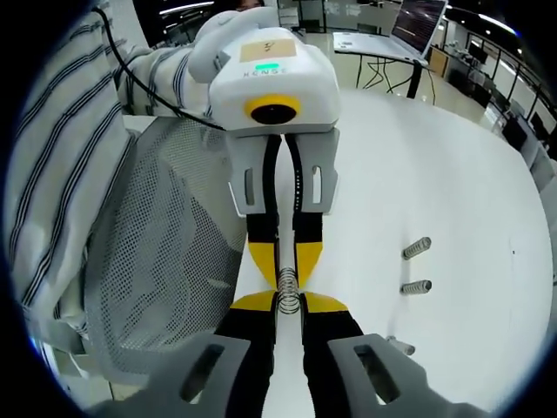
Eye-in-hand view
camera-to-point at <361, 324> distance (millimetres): 184
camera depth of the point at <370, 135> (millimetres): 326
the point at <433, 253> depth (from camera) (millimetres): 206
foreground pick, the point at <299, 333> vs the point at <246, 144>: point at <246, 144>
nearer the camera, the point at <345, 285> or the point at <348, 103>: point at <345, 285>
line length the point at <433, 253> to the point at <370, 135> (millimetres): 255
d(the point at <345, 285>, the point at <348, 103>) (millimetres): 419
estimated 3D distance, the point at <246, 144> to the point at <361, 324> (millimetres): 231
